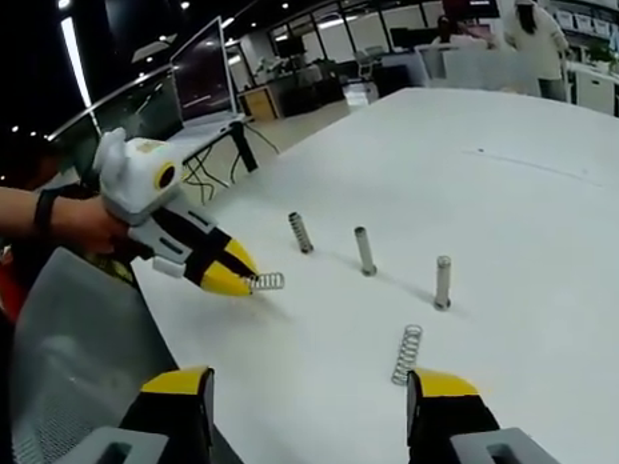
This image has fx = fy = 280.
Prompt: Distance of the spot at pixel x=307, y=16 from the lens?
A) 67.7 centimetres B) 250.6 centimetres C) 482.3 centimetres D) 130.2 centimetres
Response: C) 482.3 centimetres

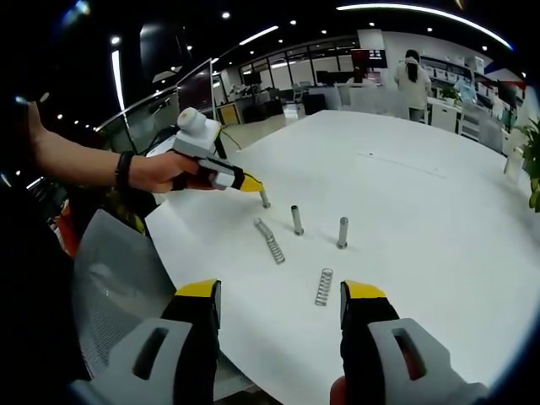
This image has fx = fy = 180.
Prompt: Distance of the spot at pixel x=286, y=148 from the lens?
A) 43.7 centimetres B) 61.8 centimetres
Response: B) 61.8 centimetres

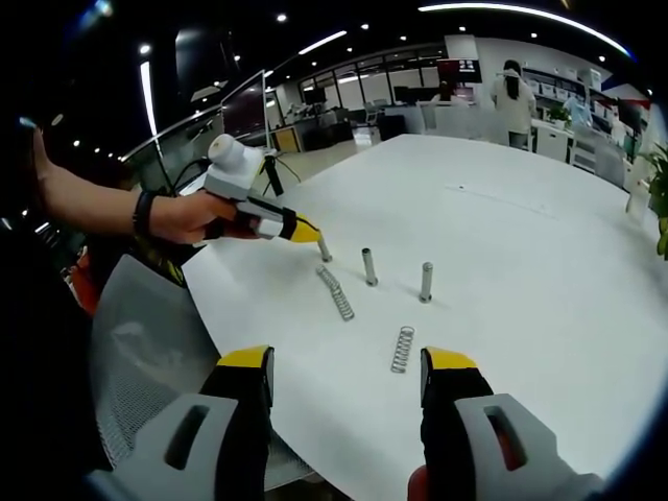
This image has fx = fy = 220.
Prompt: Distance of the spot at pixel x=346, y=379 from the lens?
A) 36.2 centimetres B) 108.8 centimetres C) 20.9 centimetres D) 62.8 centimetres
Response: C) 20.9 centimetres

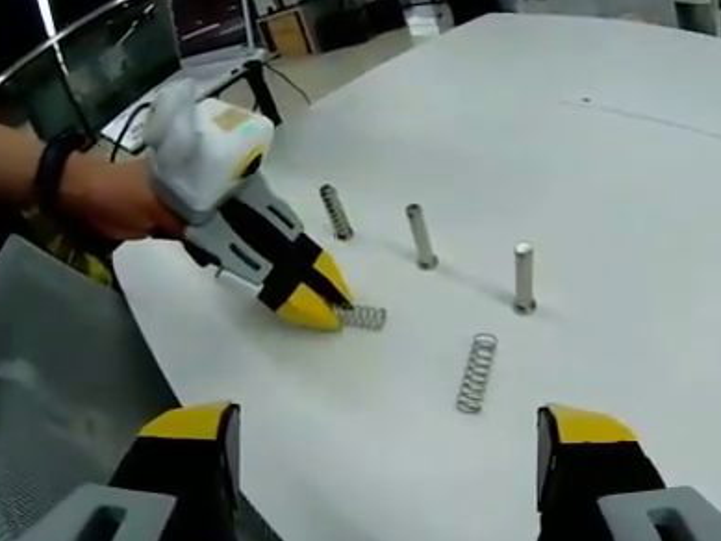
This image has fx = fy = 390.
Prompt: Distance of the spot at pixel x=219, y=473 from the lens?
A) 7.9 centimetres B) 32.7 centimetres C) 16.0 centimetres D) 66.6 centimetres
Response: A) 7.9 centimetres

